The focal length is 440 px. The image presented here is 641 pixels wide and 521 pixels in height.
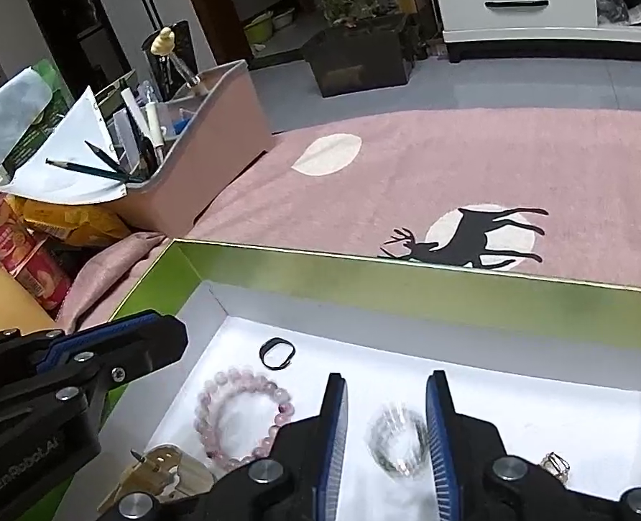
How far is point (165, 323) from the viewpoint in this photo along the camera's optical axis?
0.16 m

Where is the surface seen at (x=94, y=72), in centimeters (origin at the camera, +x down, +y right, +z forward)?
(-164.5, -206.6, 331.7)

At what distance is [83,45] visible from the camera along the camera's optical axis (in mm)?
3195

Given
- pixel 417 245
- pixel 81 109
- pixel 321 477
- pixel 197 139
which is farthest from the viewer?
pixel 81 109

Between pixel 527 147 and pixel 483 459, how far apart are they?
31.0cm

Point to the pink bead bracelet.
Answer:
[242, 418]

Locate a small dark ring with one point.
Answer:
[277, 354]

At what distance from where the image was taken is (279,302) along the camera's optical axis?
247 millimetres

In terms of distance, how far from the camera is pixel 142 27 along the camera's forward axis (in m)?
2.39

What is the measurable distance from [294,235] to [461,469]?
0.914 feet

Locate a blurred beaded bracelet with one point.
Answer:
(396, 442)

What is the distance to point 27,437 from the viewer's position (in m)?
0.08

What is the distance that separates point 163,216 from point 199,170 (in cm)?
5.6

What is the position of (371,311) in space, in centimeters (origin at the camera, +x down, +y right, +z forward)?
(2.5, 2.4, 21.0)

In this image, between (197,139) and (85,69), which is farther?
(85,69)

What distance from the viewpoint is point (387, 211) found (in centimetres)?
32.6

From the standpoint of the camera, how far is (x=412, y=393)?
21.0cm

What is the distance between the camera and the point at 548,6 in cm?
122.6

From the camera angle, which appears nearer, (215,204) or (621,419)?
(621,419)

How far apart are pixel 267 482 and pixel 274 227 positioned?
0.29m
